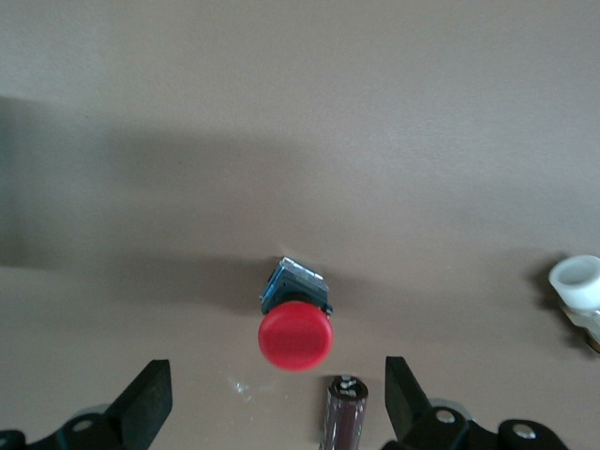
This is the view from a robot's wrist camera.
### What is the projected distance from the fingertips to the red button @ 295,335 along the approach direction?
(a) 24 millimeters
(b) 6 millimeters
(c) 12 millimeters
a

